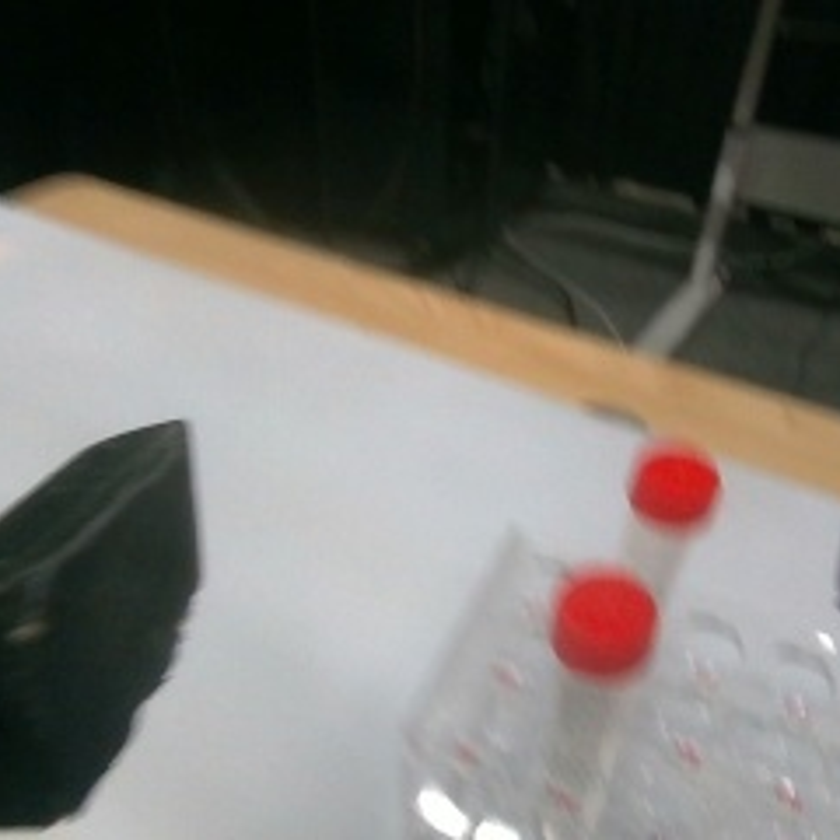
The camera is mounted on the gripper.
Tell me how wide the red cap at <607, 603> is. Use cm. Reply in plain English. The true width of the red cap at <607, 603> is 2.0 cm.
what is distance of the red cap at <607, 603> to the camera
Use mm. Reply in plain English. The z-distance from the camera to the red cap at <607, 603> is 152 mm.
